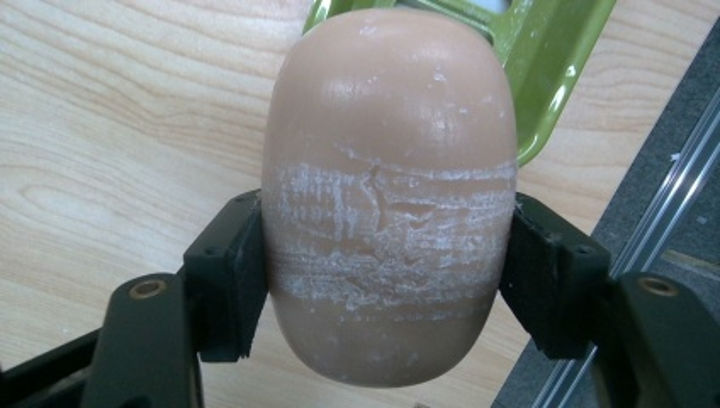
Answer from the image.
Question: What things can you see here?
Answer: A tan rounded object, gripper fingers, a green item, a wood-grain surface, a metallic strip

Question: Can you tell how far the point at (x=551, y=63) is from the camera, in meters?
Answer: Around 0.13 m.

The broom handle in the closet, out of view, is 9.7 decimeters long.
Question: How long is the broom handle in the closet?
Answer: 9.7 decimeters

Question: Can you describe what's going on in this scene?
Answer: A dark two-fingered gripper is holding a smooth, rounded tan object with a band of white, flaky scuffs across it. Behind it are a light wood-grain surface and part of a green item, with a metallic strip and a dark grey area on the right.

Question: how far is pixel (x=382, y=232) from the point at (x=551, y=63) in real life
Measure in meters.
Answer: Around 0.10 m.

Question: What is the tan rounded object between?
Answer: The tan rounded object is between the two dark gripper fingers.

